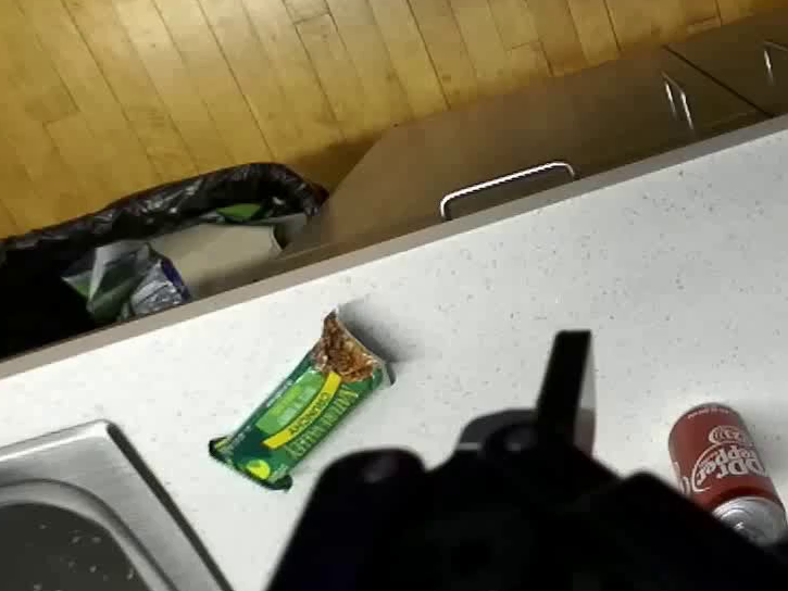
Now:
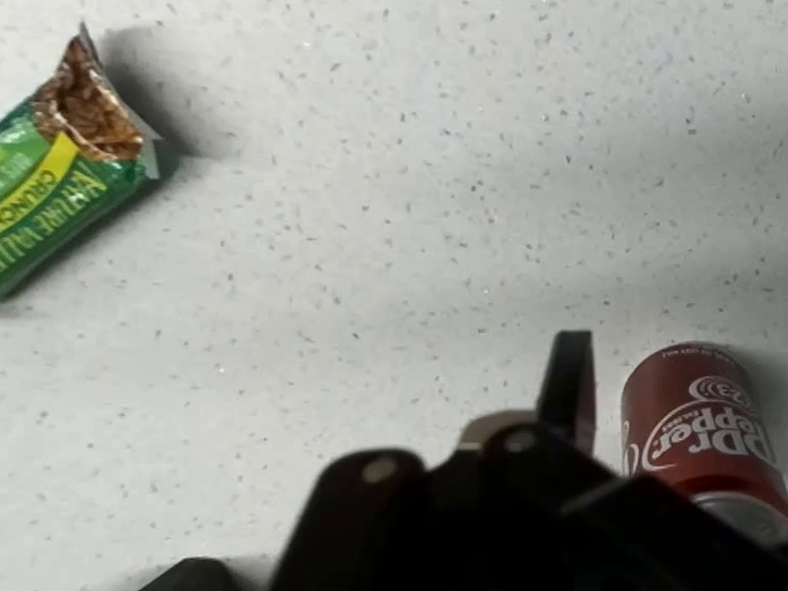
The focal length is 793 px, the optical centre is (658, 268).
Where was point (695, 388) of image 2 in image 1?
[712, 436]
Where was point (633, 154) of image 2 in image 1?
[648, 306]
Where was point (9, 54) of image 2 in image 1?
[284, 330]
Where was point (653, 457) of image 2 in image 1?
[698, 484]
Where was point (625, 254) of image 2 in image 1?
[654, 362]
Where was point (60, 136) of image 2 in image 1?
[330, 373]
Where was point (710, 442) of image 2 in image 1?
[727, 470]
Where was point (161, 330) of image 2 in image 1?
hidden
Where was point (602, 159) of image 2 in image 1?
[631, 313]
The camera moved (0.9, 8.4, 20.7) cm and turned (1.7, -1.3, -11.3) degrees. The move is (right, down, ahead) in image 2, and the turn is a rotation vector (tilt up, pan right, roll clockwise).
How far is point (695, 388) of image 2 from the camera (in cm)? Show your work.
Same point in image 1: (712, 436)
Lens distortion: small
With the camera's turn undone = (712, 436) rotated by (-1.7, 1.3, 11.3) degrees = (694, 470)
Disparity in y = 470 − 388 = 82 px
Pixels from centre = 470 − 268 = 202 px
Depth = (focal length × move down − pixels from centre × move ahead) ÷ disparity = (793 × 8.4 − 202 × 20.7) ÷ 82 = (6661.2 − 4181.4) ÷ 82 = 2479.8 ÷ 82 = 30.2 cm
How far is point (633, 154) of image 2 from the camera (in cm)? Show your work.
Same point in image 1: (648, 306)
Lens distortion: small
With the camera's turn undone = (648, 306) rotated by (-1.7, 1.3, 11.3) degrees = (656, 329)
Disparity in y = 329 − 154 = 175 px
Pixels from centre = 329 − 268 = 61 px
Depth = (focal length × move down − pixels from centre × move ahead) ÷ disparity = (793 × 8.4 − 61 × 20.7) ÷ 175 = (6661.2 − 1262.7) ÷ 175 = 5398.5 ÷ 175 = 30.8 cm
